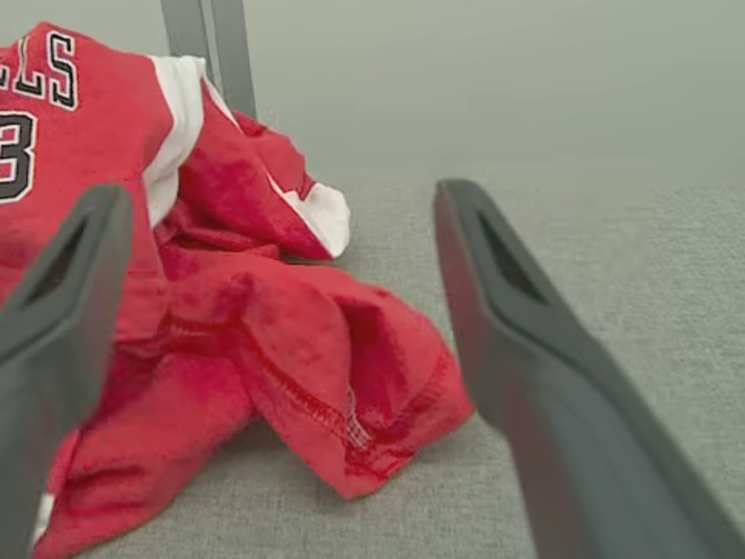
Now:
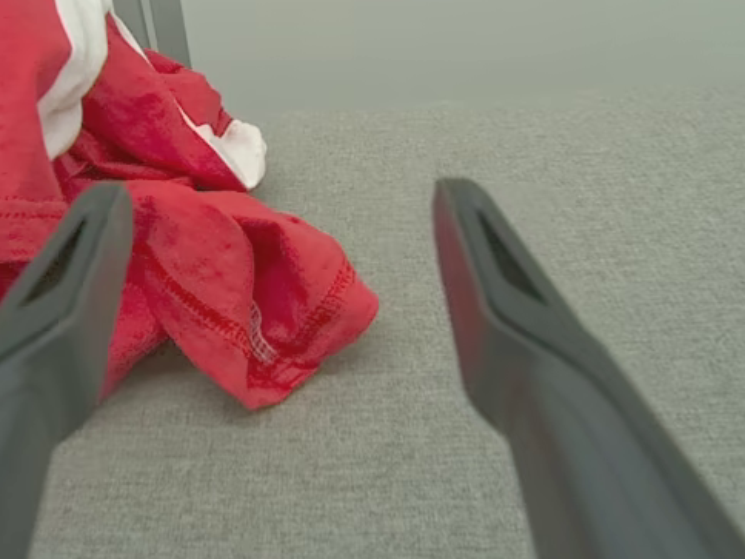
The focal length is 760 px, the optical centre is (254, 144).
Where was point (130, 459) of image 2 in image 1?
[221, 544]
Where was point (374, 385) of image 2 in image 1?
[473, 478]
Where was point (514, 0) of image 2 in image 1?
[587, 57]
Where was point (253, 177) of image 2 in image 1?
[338, 245]
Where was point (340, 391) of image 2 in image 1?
[437, 483]
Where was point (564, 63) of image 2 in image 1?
[637, 121]
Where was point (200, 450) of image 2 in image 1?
[294, 539]
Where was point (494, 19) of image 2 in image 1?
[566, 75]
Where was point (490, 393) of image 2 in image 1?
on the gripper
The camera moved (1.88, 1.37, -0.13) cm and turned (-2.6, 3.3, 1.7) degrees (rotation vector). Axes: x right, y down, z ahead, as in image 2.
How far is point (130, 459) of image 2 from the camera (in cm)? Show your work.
Match in image 1: (221, 544)
Lens distortion: small
Corrected for the turn = (221, 544) rotated by (2.6, -3.3, -1.7) degrees = (189, 504)
Disparity in x = 189 - 130 = 59 px
Pixels from centre = 189 - 254 = -65 px
Depth = (focal length * move right - pixels from centre * move ahead) / disparity = (760 * 1.88 - (-65) * (-0.13)) / 59 = (1428.8 - 8.45) / 59 = 1420.35 / 59 = 24.1 cm
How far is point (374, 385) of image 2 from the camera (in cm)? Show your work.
Match in image 1: (473, 478)
Lens distortion: small
Corrected for the turn = (473, 478) rotated by (2.6, -3.3, -1.7) degrees = (432, 427)
Disparity in x = 432 - 374 = 58 px
Pixels from centre = 432 - 254 = 178 px
Depth = (focal length * move right - pixels from centre * move ahead) / disparity = (760 * 1.88 - 178 * (-0.13)) / 58 = (1428.8 - (-23.14)) / 58 = 1451.94 / 58 = 25.0 cm
